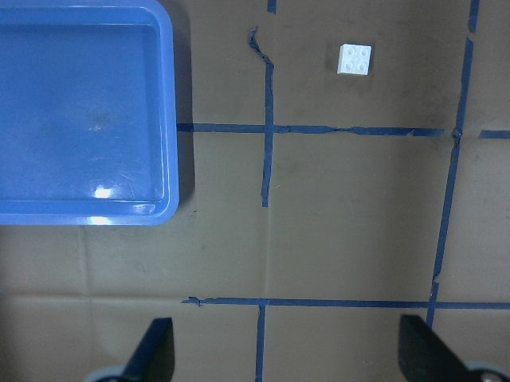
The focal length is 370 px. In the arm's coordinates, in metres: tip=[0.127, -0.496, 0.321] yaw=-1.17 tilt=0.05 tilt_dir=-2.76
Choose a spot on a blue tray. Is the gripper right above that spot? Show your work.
Blue tray: at (89, 147)
Going straight down, the gripper lands at: (266, 193)
Error right in the picture ≈ -0.224 m
Error up in the picture ≈ 0.067 m
Picture right, in the arm's axes = (cos(yaw), sin(yaw)) = (cos(-1.17), sin(-1.17)) = (0.390, -0.921)
Picture up, in the arm's axes = (-sin(yaw), cos(yaw)) = (0.921, 0.390)
Move = error right × picture right + error up × picture up = -0.224 × (0.390, -0.921) + 0.067 × (0.921, 0.390) = (-0.026, 0.232) m
Target = tip + move = (0.127, -0.496) + (-0.026, 0.232) = (0.101, -0.264) m
Length of the move = √((-0.026)² + 0.232²) = 0.233 m
Lined up (within 0.02 m)? 0.233 ≥ 0.02, so no
